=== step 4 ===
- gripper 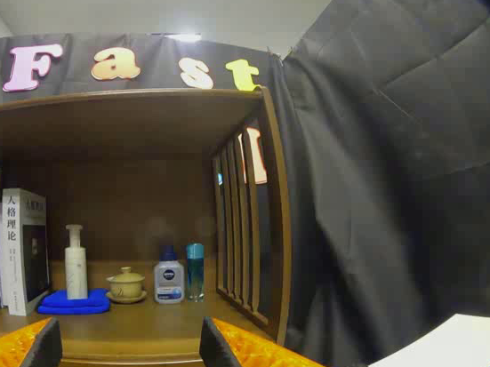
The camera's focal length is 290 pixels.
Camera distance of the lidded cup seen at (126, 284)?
50.1 centimeters
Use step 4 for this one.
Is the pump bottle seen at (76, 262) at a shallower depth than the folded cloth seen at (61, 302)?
No
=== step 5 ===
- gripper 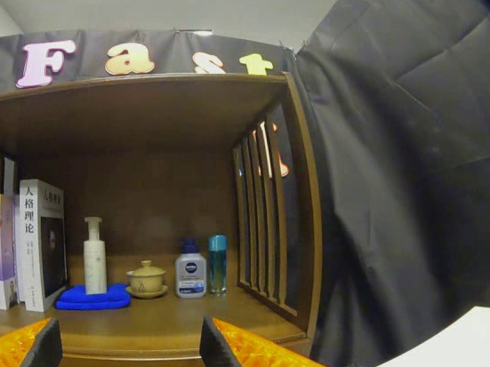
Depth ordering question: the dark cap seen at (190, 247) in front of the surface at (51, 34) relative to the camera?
Yes
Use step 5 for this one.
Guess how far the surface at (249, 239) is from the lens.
58.2 centimeters
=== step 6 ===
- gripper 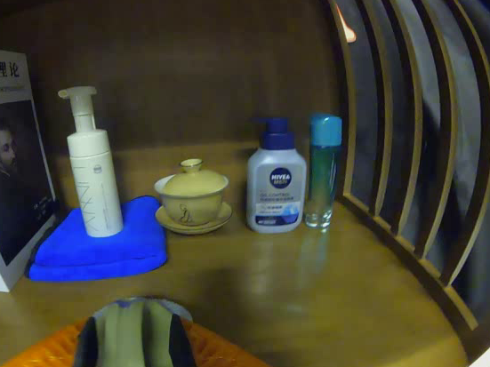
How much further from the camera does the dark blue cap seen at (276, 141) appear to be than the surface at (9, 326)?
13.9 centimeters
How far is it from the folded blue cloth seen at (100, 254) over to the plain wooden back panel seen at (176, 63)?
26.8 centimeters
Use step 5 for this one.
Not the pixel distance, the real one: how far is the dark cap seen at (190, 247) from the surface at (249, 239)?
12.0 centimeters
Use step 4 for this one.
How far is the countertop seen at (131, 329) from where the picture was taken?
36.3 centimeters
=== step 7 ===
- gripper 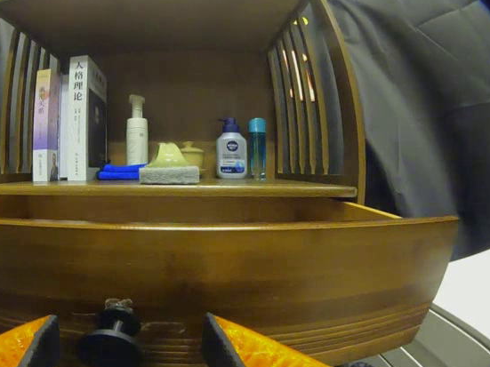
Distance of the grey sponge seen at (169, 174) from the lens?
32.7 centimeters
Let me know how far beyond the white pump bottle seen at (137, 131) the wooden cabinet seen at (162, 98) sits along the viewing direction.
11.3 centimeters
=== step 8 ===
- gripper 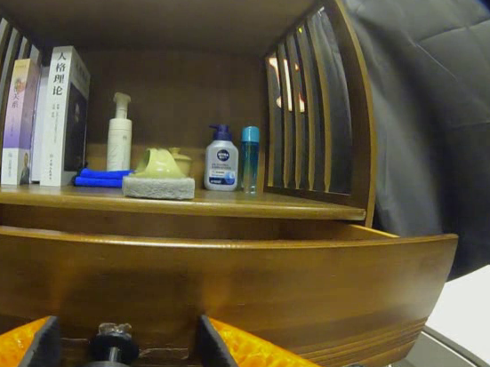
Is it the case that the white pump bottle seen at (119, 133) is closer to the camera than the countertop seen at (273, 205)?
No
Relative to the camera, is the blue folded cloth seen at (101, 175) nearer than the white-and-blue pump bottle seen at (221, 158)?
Yes
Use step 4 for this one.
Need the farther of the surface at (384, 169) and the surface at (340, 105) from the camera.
The surface at (340, 105)
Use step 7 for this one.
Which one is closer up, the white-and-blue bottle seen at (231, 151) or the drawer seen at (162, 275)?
The drawer
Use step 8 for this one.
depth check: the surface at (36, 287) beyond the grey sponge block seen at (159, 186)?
No
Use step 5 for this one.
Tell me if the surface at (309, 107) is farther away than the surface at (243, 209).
Yes
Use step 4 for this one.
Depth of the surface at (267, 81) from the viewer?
177.0 centimeters
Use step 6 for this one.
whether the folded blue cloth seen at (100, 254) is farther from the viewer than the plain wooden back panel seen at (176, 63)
No
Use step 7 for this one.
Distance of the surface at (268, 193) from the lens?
34.3 centimeters
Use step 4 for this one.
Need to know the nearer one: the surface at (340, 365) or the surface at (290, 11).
The surface at (340, 365)
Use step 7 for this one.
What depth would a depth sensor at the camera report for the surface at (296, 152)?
58.8 centimeters
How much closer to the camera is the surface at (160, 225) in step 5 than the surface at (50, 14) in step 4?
135.5 centimeters
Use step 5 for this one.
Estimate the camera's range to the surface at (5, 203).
37.2 centimeters
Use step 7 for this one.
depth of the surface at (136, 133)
53.7 centimeters
